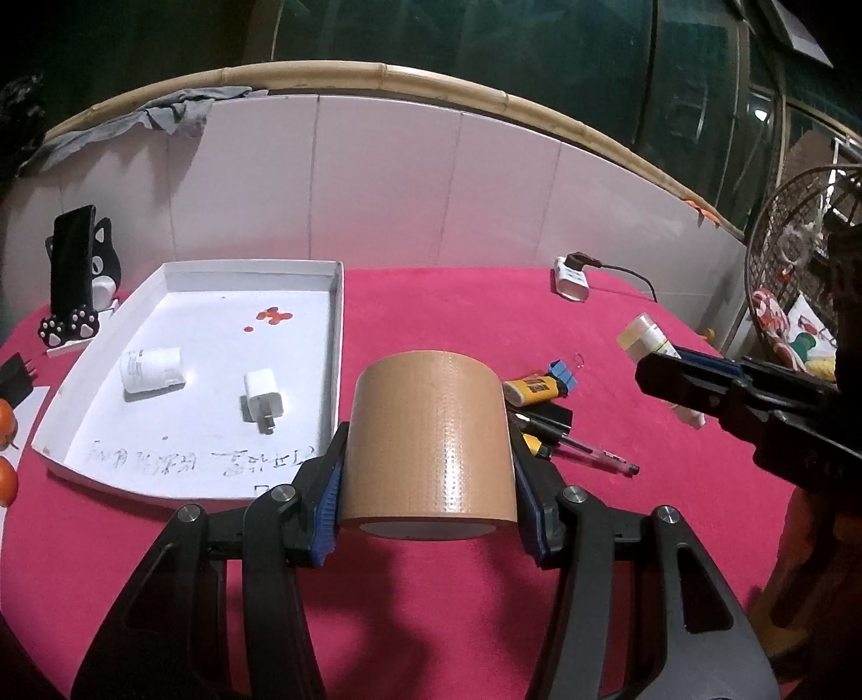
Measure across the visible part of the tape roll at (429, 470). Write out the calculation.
True size ≈ 4.5 cm
Opposite edges: (347, 445), (509, 445)
Apparent size = 509 - 347 = 162 px
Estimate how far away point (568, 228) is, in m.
0.561
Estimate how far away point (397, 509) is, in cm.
6.7
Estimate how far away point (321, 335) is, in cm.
32.6
